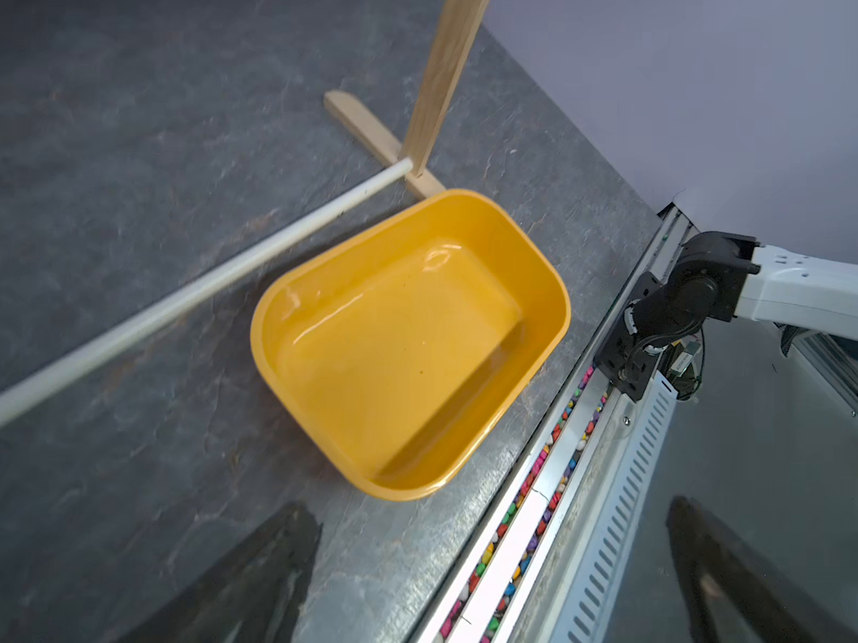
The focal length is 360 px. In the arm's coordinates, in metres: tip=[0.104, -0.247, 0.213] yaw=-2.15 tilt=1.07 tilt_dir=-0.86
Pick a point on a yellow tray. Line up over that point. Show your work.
Yellow tray: at (405, 334)
Going straight down, the gripper lands at: (354, 536)
Gap right in the picture ≈ 0.018 m
Gap up in the picture ≈ 0.146 m
Picture right, in the arm's axes = (cos(yaw), sin(yaw)) = (cos(-2.15), sin(-2.15)) = (-0.547, -0.837)
Picture up, in the arm's axes = (-sin(yaw), cos(yaw)) = (0.837, -0.547)
Move = gap right × picture right + gap up × picture up = 0.018 × (-0.547, -0.837) + 0.146 × (0.837, -0.547) = (0.112, -0.095) m
New position = tip + move = (0.104, -0.247) + (0.112, -0.095) = (0.216, -0.342) m
Length of the move = √(0.112² + (-0.095)²) = 0.147 m
Lined up to begin with (within 0.02 m)? 0.147 ≥ 0.02, so no
